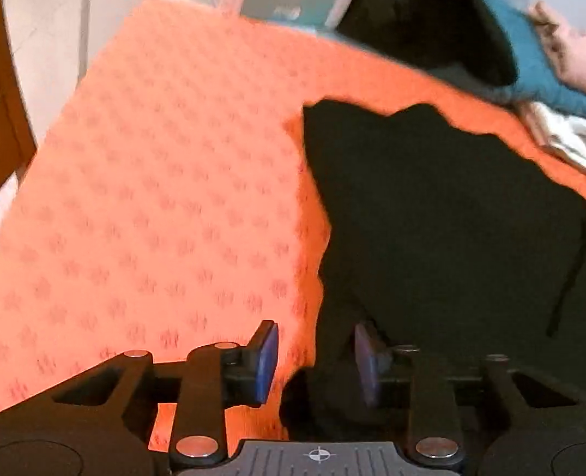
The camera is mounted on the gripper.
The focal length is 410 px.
- How far away does pixel (575, 121) sit from the point where this was shot? Answer in cm.
- 48.2 cm
- How far away does pixel (513, 349) sit from the point where this was shot? Answer in cm.
- 25.6 cm
- How far away does pixel (83, 62) sit from the point where this was shot? Answer in cm.
- 121.0 cm
- How far away does pixel (200, 4) sit from the point where this was shot? Answer in cm.
- 40.7 cm
- How far away does pixel (581, 97) sit from the point where this was shot? Answer in cm.
- 46.0 cm
- How far away does pixel (433, 222) sit from the point where this was shot? Answer in cm.
- 30.3 cm
- So how far away from us is pixel (17, 251) in this picture? Answer in cm.
- 20.0 cm
